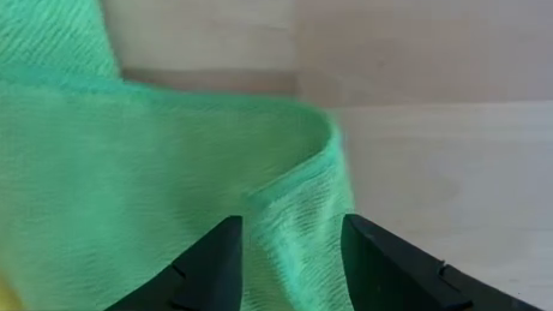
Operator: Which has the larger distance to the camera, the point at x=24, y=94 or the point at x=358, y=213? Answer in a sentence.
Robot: Comparing how far the point at x=24, y=94 and the point at x=358, y=213 are from the camera, the farther is the point at x=358, y=213.
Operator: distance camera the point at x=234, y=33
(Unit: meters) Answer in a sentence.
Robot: Measured from the camera, the point at x=234, y=33 is 0.133 meters away.
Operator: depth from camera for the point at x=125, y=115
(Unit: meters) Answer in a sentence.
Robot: The image puts the point at x=125, y=115 at a depth of 0.131 meters.
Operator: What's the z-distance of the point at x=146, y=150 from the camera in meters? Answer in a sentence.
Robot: The z-distance from the camera to the point at x=146, y=150 is 0.135 meters.
